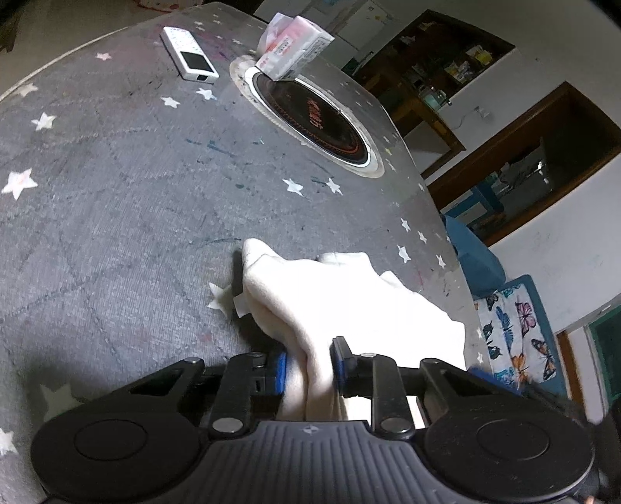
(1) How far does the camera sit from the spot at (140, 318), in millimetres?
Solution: Depth: 126 mm.
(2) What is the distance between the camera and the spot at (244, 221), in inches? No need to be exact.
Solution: Looks like 8 in.
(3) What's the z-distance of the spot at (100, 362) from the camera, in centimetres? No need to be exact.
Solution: Roughly 10 cm from the viewpoint.
